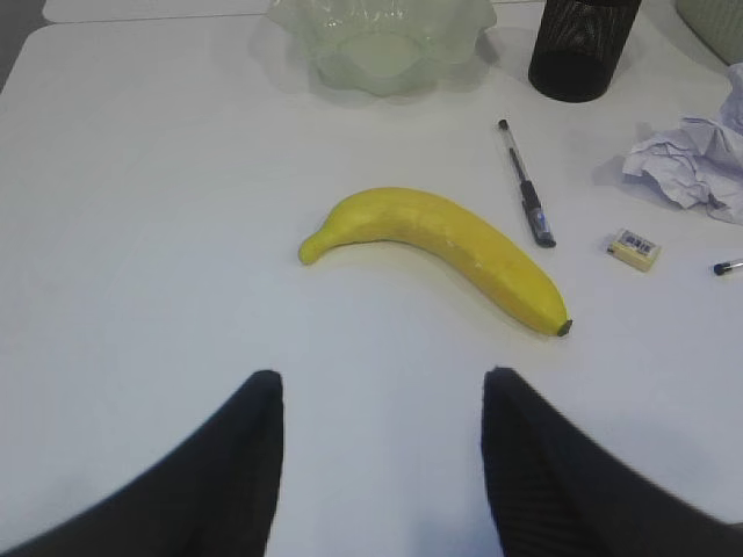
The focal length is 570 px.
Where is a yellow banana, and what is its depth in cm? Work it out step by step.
Pixel: (446, 248)
Edge pixels: (327, 217), (554, 283)
Apparent size = √((554 − 327)² + (283 − 217)²) = 236 px
Physical size ≈ 16.8 cm
Depth = focal length × physical size / apparent size = 570 × 16.8 / 236 = 40.6 cm
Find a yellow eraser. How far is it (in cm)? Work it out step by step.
Pixel: (636, 248)
Edge pixels: (626, 262), (640, 237)
Apparent size = √((640 − 626)² + (262 − 237)²) = 29 px
Physical size ≈ 2.2 cm
Depth = focal length × physical size / apparent size = 570 × 2.2 / 29 = 43.2 cm
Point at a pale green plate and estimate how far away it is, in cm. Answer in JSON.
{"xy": [383, 41], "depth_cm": 61.2}
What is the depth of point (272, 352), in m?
0.383
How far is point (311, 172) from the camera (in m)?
0.491
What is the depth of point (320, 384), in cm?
36.9
